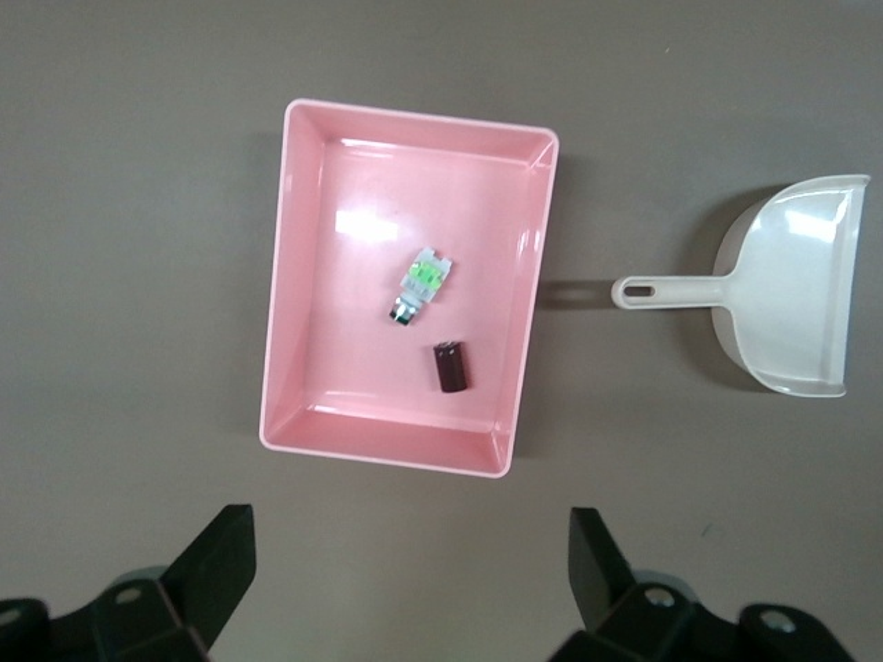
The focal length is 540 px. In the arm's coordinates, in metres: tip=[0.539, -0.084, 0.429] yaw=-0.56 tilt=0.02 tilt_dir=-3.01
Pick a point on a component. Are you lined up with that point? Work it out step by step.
Component: pixel (418, 287)
Where the gripper would land: (443, 355)
Offset right in the picture ≈ -0.024 m
Offset up in the picture ≈ 0.072 m
Picture right, in the arm's axes = (cos(yaw), sin(yaw)) = (cos(-0.56), sin(-0.56)) = (0.847, -0.531)
Picture up, in the arm's axes = (-sin(yaw), cos(yaw)) = (0.531, 0.847)
Move = offset right × picture right + offset up × picture up = -0.024 × (0.847, -0.531) + 0.072 × (0.531, 0.847) = (0.018, 0.074) m
New position = tip + move = (0.539, -0.084) + (0.018, 0.074) = (0.557, -0.010) m
Distance to move = √(0.018² + 0.074²) = 0.076 m
Lined up (within 0.02 m)? 0.076 ≥ 0.02, so no
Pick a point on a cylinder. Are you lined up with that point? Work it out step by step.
Cylinder: pixel (450, 366)
Where the gripper would land: (443, 355)
Offset right in the picture ≈ 0.007 m
Offset up in the picture ≈ -0.012 m
Picture right, in the arm's axes = (cos(yaw), sin(yaw)) = (cos(-0.56), sin(-0.56)) = (0.847, -0.531)
Picture up, in the arm's axes = (-sin(yaw), cos(yaw)) = (0.531, 0.847)
Move = offset right × picture right + offset up × picture up = 0.007 × (0.847, -0.531) + (-0.012) × (0.531, 0.847) = (0.000, -0.014) m
New position = tip + move = (0.539, -0.084) + (0.000, -0.014) = (0.539, -0.098) m
Distance to move = √(0.000² + (-0.014)²) = 0.014 m
Lined up (within 0.02 m)? 0.014 < 0.02, so yes
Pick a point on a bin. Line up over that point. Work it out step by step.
Bin: pixel (356, 374)
Where the gripper would land: (443, 355)
Offset right in the picture ≈ -0.098 m
Offset up in the picture ≈ -0.023 m
Picture right, in the arm's axes = (cos(yaw), sin(yaw)) = (cos(-0.56), sin(-0.56)) = (0.847, -0.531)
Picture up, in the arm's axes = (-sin(yaw), cos(yaw)) = (0.531, 0.847)
Move = offset right × picture right + offset up × picture up = -0.098 × (0.847, -0.531) + (-0.023) × (0.531, 0.847) = (-0.095, 0.033) m
New position = tip + move = (0.539, -0.084) + (-0.095, 0.033) = (0.444, -0.051) m
Distance to move = √((-0.095)² + 0.033²) = 0.101 m
Lined up before the move (within 0.02 m)? 0.101 ≥ 0.02, so no
